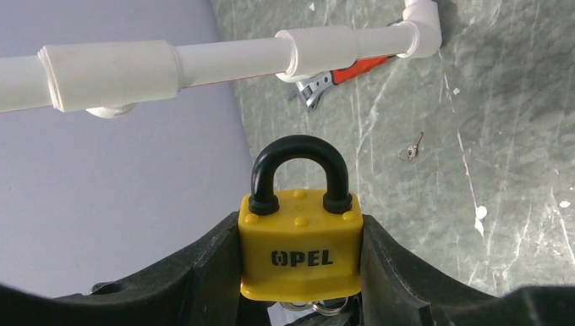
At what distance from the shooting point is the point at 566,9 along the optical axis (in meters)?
0.265

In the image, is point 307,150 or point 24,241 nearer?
point 307,150

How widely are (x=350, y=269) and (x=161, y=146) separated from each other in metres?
0.673

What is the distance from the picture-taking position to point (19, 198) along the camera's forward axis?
63.3cm

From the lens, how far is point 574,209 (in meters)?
0.286

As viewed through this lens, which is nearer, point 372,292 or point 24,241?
point 372,292

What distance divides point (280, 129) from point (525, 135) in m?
0.427

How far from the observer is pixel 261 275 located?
132 mm

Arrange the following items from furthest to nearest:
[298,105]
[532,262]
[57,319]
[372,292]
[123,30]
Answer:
[123,30], [298,105], [532,262], [372,292], [57,319]

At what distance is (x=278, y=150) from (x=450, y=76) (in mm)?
306

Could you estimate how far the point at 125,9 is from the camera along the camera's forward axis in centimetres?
74.7

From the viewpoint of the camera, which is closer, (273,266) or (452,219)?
(273,266)

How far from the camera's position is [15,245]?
24.58 inches

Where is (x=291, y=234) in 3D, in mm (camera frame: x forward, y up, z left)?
(124, -24, -1)

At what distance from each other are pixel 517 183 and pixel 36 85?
366 millimetres

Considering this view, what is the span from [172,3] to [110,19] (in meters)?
0.130

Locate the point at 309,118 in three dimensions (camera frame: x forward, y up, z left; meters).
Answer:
(0.587, 0.071, -0.035)

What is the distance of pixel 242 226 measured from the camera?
12.6 centimetres

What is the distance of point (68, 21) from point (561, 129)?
77.7 cm

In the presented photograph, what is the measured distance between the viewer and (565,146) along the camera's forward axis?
284mm

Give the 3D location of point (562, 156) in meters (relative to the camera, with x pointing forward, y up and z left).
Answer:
(0.287, 0.006, -0.230)

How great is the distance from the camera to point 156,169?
735mm

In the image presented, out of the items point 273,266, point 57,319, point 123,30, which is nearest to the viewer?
point 57,319
